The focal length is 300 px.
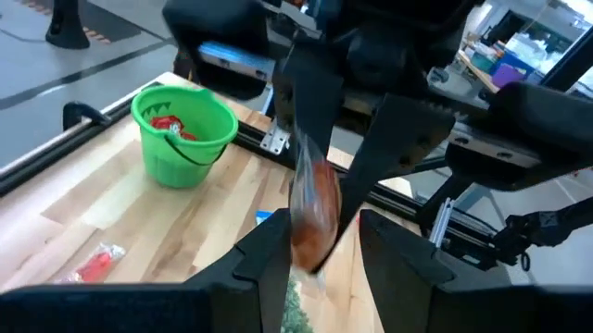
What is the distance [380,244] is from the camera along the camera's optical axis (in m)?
0.085

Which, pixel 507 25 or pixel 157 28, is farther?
pixel 507 25

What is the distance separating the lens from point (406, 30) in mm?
125

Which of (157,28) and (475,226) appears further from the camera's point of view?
(157,28)

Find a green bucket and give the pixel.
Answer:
(181,129)

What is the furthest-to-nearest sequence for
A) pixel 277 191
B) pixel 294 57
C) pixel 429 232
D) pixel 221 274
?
pixel 429 232 → pixel 277 191 → pixel 294 57 → pixel 221 274

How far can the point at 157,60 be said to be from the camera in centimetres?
253.2

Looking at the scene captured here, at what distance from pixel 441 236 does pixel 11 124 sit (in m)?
2.023

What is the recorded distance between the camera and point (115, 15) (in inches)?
112.23

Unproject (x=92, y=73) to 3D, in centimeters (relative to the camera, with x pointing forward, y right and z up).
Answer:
(207.5, -144.6, 67.2)

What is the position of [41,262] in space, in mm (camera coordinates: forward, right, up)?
(371, -323, -116)

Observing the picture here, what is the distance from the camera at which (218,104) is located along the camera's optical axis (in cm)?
55.5

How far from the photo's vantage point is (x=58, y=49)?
83.49 inches

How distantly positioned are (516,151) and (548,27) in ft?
13.714

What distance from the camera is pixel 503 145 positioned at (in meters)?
0.133

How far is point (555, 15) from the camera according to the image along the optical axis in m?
3.071

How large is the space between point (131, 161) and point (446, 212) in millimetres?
671

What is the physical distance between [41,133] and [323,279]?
1764 mm
